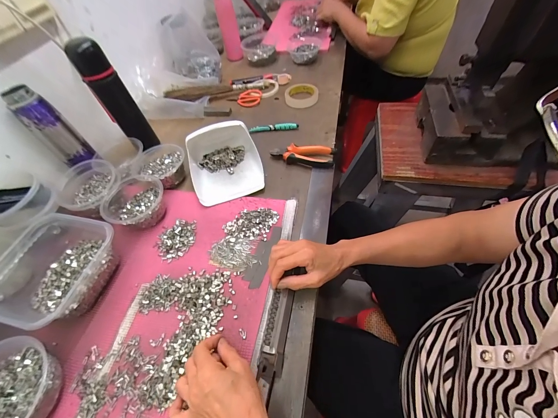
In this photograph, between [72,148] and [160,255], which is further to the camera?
[72,148]

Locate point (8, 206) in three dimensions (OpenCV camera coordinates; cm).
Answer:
(-50.7, -0.5, 45.5)

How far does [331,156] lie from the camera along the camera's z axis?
22.35 inches

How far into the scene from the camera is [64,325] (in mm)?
394

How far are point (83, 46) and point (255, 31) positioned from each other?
2.489 feet

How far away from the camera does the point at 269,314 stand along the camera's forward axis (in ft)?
1.205

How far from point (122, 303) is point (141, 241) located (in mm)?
117

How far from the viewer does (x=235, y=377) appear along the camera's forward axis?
282 mm

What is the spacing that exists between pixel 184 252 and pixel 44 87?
48.1 centimetres

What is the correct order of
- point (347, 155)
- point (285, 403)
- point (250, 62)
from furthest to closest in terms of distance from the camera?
point (347, 155)
point (250, 62)
point (285, 403)

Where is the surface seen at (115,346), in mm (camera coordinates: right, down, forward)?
(-250, 211, 372)

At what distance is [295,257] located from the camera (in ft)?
1.181

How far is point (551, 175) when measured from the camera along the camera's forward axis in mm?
505

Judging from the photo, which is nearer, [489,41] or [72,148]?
[489,41]

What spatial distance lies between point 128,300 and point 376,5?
3.666 feet

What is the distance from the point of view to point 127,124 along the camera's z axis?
589mm

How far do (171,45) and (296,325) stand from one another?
88.8 centimetres

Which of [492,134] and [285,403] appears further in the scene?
[492,134]

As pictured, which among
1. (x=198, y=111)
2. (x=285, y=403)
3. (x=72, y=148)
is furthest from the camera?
(x=198, y=111)

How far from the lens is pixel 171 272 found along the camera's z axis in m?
0.435

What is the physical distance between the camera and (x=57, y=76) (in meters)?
0.526

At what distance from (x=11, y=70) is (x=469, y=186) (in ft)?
3.226

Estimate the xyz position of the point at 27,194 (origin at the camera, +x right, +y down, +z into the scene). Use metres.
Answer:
(-0.478, -0.028, 0.463)
